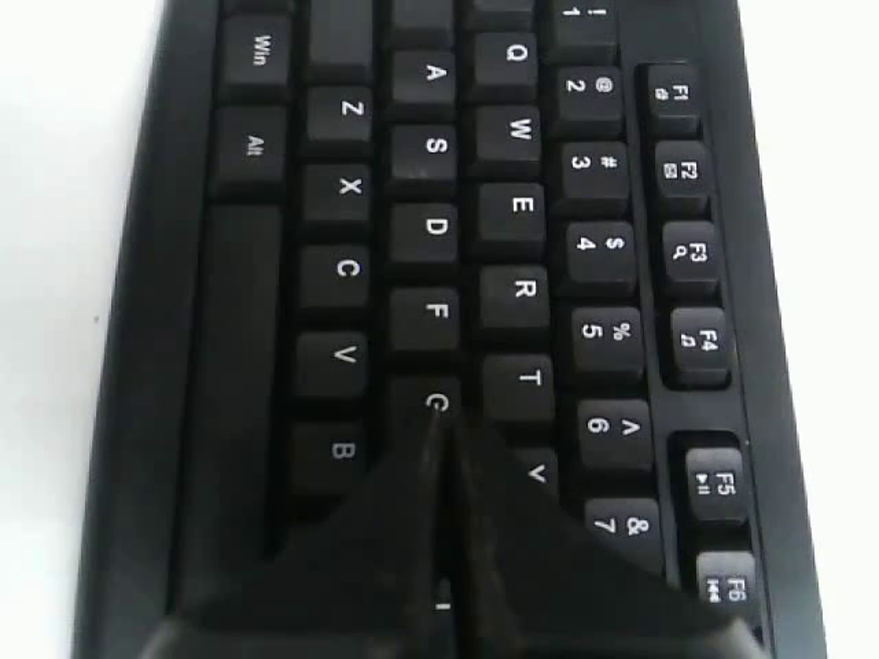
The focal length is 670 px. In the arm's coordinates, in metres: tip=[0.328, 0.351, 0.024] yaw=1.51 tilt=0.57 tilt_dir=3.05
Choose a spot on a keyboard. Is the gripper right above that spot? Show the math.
Keyboard: at (407, 209)
Going straight down, the gripper lands at: (444, 487)
Gap right in the picture ≈ -0.009 m
Gap up in the picture ≈ 0.058 m
Picture right, in the arm's axes = (cos(yaw), sin(yaw)) = (cos(1.51), sin(1.51)) = (0.061, 0.998)
Picture up, in the arm's axes = (-sin(yaw), cos(yaw)) = (-0.998, 0.061)
Move = gap right × picture right + gap up × picture up = -0.009 × (0.061, 0.998) + 0.058 × (-0.998, 0.061) = (-0.058, -0.005) m
Target = tip + move = (0.328, 0.351) + (-0.058, -0.005) = (0.270, 0.346) m
Length of the move = √((-0.058)² + (-0.005)²) = 0.058 m
Lined up (within 0.02 m)? 0.058 ≥ 0.02, so no
